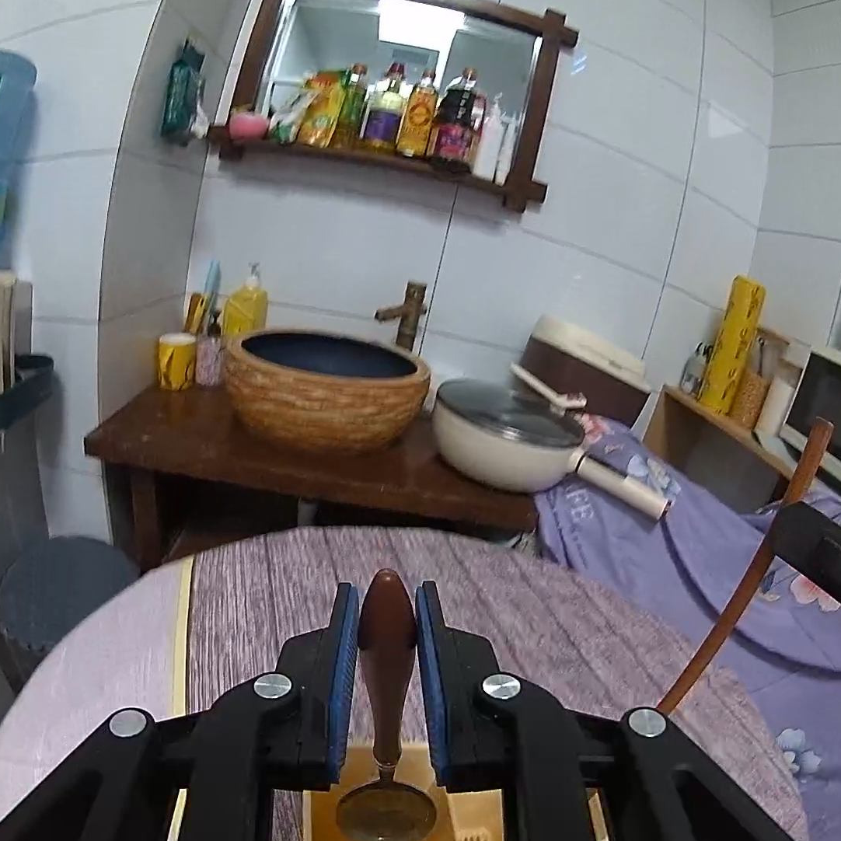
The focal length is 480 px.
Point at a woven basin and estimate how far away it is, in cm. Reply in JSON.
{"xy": [301, 389], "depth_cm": 71.1}
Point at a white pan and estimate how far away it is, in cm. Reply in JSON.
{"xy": [504, 438], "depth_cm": 73.9}
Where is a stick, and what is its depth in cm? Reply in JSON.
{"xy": [798, 487], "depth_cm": 10.9}
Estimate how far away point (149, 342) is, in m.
0.890
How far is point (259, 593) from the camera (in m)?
0.470
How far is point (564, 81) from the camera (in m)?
0.804
